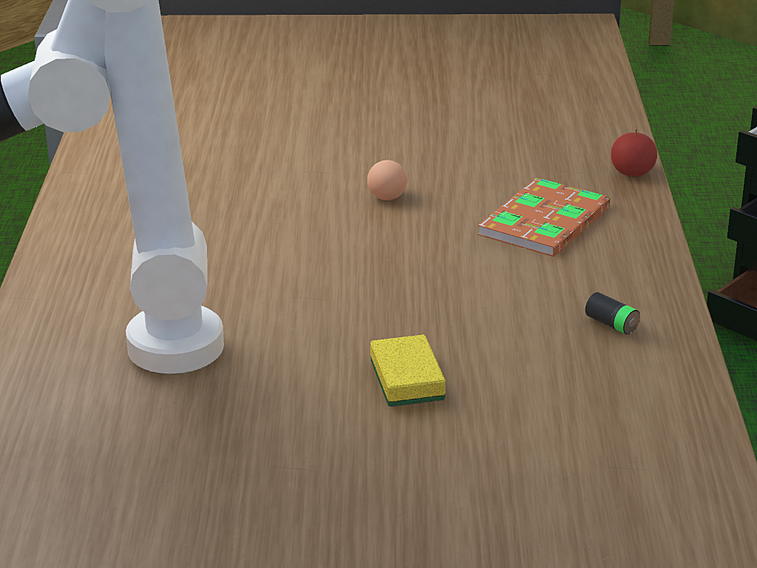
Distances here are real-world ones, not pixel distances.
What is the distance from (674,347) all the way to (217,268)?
1.991ft

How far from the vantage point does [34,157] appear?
14.952ft

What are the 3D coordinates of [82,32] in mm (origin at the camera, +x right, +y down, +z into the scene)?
(-318, -269, 1764)

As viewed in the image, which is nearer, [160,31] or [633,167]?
[160,31]

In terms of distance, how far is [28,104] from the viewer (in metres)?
1.805

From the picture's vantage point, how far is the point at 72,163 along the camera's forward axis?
2.447 metres

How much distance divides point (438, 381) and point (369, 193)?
1.754ft

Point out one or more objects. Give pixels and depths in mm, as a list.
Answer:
- battery (612, 313): 2015 mm
- sponge (407, 370): 1905 mm

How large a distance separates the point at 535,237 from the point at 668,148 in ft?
8.097

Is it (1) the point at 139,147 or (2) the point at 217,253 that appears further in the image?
(2) the point at 217,253

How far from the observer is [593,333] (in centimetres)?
202.5

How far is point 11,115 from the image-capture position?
1.807m

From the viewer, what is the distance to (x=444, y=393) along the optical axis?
1897 millimetres

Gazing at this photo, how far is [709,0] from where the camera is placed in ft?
17.320

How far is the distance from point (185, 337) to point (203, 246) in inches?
4.35

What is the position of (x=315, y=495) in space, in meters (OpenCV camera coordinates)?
(-0.067, 0.225, 1.749)

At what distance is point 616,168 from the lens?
7.846 ft
